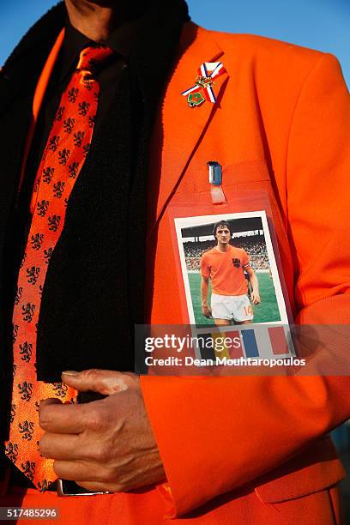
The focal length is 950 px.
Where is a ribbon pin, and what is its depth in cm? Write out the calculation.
Pixel: (204, 84)
Opposite edges: (190, 106), (217, 62)
Span in the image = sqrt((217 - 190)**2 + (106 - 62)**2) = 52 px
Physical span ~ 5.3 cm
Depth = focal length * physical span / span in the image = 950 * 5.3 / 52 = 96.8 cm
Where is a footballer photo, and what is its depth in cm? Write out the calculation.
Pixel: (230, 270)
Opposite edges: (202, 216), (256, 322)
Span in the image = sqrt((256 - 202)**2 + (322 - 216)**2) = 119 px
Physical span ~ 11.1 cm
Depth = focal length * physical span / span in the image = 950 * 11.1 / 119 = 88.6 cm
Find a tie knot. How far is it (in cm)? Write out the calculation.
Pixel: (93, 57)
Opposite edges: (76, 68), (108, 47)
Span in the image = sqrt((108 - 76)**2 + (68 - 47)**2) = 38 px
Physical span ~ 4.1 cm
Depth = focal length * physical span / span in the image = 950 * 4.1 / 38 = 102.5 cm
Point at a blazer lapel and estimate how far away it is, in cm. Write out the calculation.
Pixel: (184, 117)
Opposite edges: (151, 225), (202, 29)
Span in the image = sqrt((202 - 151)**2 + (225 - 29)**2) = 203 px
Physical span ~ 20.3 cm
Depth = focal length * physical span / span in the image = 950 * 20.3 / 203 = 95.0 cm
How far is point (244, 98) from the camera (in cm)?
95.6
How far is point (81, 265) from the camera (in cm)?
90.2
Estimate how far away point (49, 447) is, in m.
0.861
